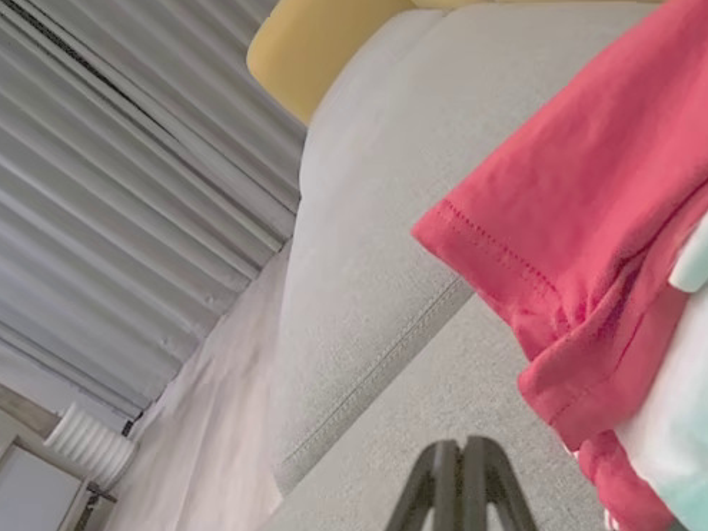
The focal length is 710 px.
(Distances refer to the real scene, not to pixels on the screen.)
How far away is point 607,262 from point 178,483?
95.15 inches

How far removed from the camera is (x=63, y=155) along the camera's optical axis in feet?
12.203

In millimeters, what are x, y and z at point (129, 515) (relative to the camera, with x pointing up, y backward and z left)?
(-957, -2709, 863)

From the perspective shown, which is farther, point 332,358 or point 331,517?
point 332,358

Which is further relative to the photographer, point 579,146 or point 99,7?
point 99,7

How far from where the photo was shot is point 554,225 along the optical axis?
226mm

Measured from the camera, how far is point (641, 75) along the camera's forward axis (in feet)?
0.698

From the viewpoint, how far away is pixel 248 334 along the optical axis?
3.062 metres

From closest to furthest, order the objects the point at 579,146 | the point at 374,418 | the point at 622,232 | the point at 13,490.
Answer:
the point at 622,232 → the point at 579,146 → the point at 374,418 → the point at 13,490

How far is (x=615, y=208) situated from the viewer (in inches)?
8.19

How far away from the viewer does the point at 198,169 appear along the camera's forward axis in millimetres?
3733

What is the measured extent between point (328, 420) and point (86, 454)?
3.068 metres

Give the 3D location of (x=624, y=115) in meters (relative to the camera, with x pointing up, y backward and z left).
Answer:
(0.045, -0.214, -0.081)

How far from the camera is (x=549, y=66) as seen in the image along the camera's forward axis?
64.6 cm

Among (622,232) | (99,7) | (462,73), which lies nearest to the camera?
(622,232)

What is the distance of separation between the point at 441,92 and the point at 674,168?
2.476 ft

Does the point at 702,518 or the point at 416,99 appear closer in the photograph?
the point at 702,518

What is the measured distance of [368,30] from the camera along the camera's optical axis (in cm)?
270.0

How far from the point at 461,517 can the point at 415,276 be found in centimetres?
51.7

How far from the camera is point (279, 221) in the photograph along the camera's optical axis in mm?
3797

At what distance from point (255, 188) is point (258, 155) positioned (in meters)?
0.161

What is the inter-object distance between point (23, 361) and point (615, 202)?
164.41 inches

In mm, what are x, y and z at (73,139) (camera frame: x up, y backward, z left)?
(567, -3700, 1302)
